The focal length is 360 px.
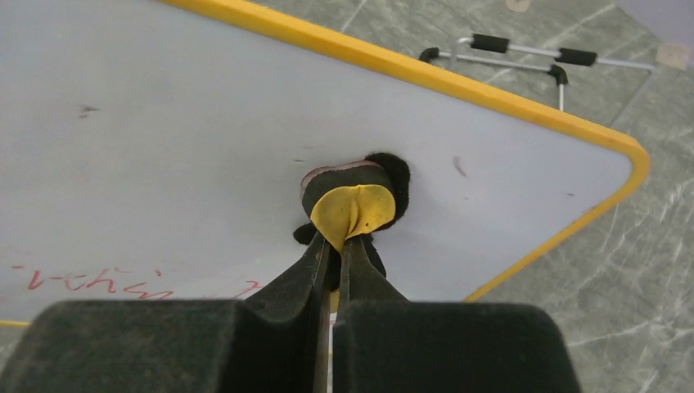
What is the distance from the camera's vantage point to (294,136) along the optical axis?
126 mm

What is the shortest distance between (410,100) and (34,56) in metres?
0.112

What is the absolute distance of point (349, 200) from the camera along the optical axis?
0.127 meters

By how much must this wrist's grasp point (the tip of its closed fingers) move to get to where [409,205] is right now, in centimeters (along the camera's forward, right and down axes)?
(0.3, 3.0, -1.4)

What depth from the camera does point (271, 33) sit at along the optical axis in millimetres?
97

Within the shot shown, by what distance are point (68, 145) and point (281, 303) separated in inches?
4.29

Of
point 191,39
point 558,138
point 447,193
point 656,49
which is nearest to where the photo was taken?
point 191,39

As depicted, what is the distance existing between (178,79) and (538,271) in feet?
1.183

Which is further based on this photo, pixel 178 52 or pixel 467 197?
pixel 467 197

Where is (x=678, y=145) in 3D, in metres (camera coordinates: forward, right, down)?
(0.378, 0.350, -0.053)

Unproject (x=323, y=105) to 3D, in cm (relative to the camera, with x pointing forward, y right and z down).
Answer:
(11.5, -1.0, -2.9)

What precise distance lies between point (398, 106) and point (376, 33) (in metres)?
0.296

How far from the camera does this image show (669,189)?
371mm

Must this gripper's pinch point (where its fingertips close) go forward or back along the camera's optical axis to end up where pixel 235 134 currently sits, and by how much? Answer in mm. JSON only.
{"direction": "back", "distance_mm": 25}

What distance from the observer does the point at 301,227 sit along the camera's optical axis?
0.165m

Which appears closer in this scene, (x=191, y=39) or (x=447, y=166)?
(x=191, y=39)

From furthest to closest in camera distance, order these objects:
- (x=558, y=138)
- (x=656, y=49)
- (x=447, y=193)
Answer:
1. (x=656, y=49)
2. (x=447, y=193)
3. (x=558, y=138)

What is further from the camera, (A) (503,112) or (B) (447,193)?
(B) (447,193)

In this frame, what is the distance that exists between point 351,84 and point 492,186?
7.2cm

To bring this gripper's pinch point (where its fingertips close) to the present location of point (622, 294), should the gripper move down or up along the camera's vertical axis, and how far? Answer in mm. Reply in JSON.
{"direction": "down", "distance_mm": 82}

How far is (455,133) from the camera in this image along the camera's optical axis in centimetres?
12.4

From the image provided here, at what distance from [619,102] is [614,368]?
274 mm

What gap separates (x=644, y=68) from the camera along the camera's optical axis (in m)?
0.386

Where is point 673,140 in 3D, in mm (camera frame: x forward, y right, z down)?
(379, 345, -59)

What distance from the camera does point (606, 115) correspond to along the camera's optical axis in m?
0.378

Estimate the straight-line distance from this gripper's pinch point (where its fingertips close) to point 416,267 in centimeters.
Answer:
5.8

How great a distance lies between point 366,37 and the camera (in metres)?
0.374
